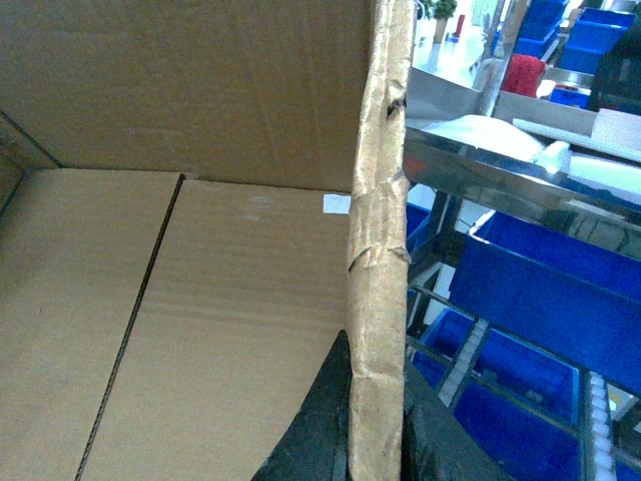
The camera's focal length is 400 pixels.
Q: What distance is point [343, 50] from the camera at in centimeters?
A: About 19.8 centimeters
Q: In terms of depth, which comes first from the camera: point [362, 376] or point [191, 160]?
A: Point [362, 376]
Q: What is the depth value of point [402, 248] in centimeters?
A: About 7.6 centimeters
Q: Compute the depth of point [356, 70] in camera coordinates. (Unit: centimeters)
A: About 20.7 centimeters
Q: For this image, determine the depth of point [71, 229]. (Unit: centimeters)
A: About 31.2 centimeters
